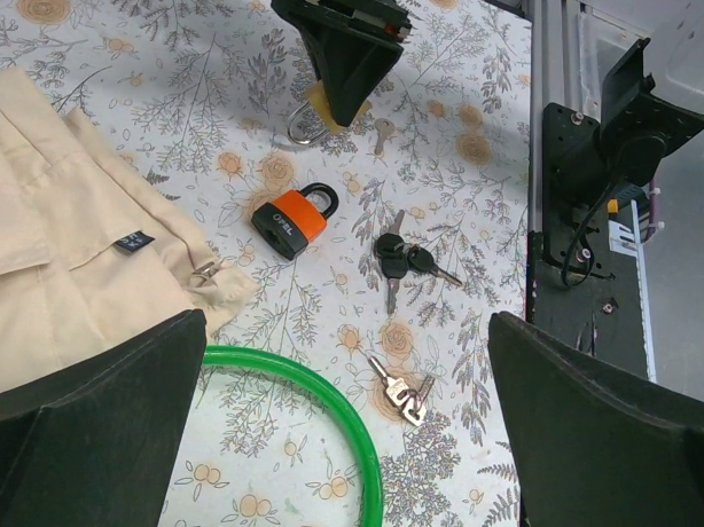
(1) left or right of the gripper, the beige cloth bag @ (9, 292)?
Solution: left
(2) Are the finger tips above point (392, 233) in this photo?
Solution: nope
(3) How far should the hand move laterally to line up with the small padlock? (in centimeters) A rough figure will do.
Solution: left by 5
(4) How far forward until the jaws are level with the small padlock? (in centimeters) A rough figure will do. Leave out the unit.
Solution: 18
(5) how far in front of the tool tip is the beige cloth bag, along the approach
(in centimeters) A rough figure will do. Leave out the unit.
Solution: 8
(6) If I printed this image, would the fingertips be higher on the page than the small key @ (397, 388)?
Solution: yep
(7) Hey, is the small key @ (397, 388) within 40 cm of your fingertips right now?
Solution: yep
